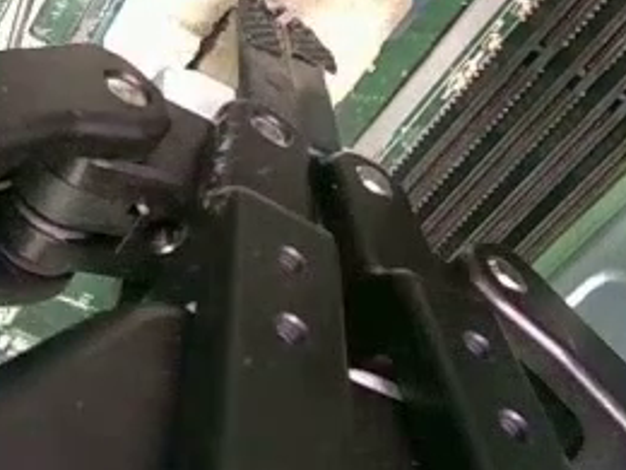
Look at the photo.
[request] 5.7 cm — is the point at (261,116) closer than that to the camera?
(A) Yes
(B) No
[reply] (B) No
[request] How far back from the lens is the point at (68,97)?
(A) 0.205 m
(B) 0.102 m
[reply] (B) 0.102 m
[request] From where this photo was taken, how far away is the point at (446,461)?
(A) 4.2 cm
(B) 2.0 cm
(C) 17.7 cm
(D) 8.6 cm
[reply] (D) 8.6 cm
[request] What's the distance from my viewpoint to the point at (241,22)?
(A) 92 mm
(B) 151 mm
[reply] (B) 151 mm
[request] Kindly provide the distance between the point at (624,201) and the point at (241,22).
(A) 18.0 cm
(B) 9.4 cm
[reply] (B) 9.4 cm
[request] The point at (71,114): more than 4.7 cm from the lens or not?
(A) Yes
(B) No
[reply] (A) Yes
